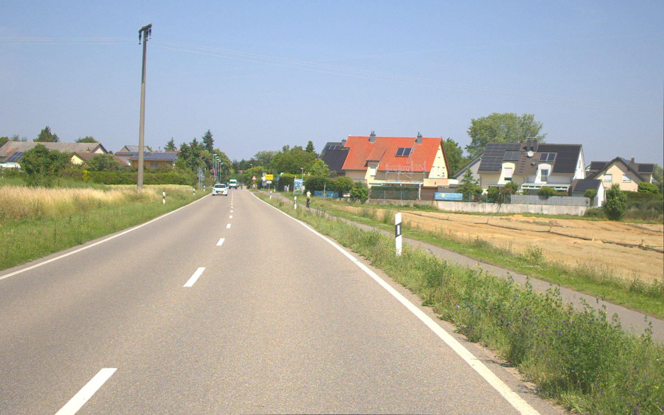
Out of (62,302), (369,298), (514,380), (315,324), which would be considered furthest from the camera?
(369,298)

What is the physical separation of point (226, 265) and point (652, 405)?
16055mm

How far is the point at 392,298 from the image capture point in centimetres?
1645

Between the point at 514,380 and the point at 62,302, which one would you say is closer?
the point at 514,380

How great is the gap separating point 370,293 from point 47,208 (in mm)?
26776

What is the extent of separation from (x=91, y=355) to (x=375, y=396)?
306 cm

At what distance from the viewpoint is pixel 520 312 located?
12126 millimetres

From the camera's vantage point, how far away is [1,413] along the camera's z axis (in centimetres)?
779

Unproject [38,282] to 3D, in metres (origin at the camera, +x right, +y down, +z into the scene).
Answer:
(-4.38, 1.18, 17.83)

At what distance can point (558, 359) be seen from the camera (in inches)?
375

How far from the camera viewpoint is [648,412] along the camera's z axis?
6.15m

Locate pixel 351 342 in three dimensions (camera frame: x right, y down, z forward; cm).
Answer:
(21, 135, 1162)

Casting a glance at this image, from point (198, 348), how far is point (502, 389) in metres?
3.29

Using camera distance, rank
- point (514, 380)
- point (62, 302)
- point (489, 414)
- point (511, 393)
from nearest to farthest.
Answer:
1. point (489, 414)
2. point (511, 393)
3. point (514, 380)
4. point (62, 302)

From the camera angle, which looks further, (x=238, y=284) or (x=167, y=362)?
(x=238, y=284)

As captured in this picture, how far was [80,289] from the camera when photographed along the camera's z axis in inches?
658

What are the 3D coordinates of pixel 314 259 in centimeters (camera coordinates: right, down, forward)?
(-30, 115, 2428)

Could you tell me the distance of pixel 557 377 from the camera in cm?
916

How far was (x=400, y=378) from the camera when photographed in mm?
9502

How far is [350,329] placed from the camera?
1273 cm

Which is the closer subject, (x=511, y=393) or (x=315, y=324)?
(x=511, y=393)

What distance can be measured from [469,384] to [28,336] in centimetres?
472

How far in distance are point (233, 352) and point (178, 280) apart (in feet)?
26.3
